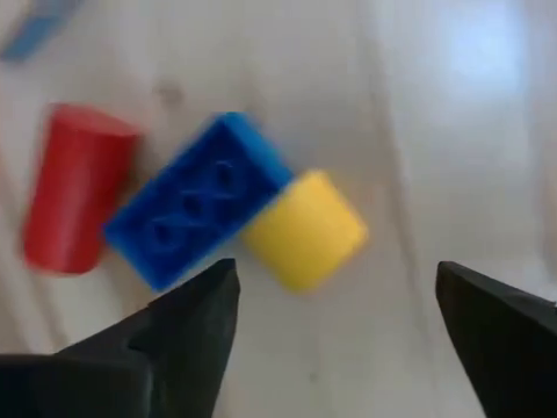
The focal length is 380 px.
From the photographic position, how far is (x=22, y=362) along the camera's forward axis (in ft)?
0.12

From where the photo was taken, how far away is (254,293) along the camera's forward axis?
0.16 metres

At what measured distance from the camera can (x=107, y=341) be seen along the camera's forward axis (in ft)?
0.21

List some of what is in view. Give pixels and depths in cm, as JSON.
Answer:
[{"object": "blue studded brick", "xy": [199, 215], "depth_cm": 13.0}, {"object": "yellow block", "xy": [303, 230], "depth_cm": 12.2}, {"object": "red cylinder block", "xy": [76, 185], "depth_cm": 13.5}]

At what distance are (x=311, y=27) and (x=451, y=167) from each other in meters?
0.07

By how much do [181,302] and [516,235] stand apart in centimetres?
11.2

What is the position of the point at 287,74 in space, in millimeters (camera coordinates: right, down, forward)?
(3, -47, 132)

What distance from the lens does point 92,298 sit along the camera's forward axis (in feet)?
0.59

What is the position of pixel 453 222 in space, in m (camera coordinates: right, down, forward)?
(0.062, 0.005, 0.128)

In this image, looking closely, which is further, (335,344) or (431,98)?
(335,344)

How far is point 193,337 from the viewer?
74mm

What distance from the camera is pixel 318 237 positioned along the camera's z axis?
12.2cm

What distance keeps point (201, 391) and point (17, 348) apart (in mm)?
173

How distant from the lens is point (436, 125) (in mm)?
123

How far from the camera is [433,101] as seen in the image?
0.397ft

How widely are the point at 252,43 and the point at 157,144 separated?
54 millimetres

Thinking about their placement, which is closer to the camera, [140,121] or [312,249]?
[312,249]
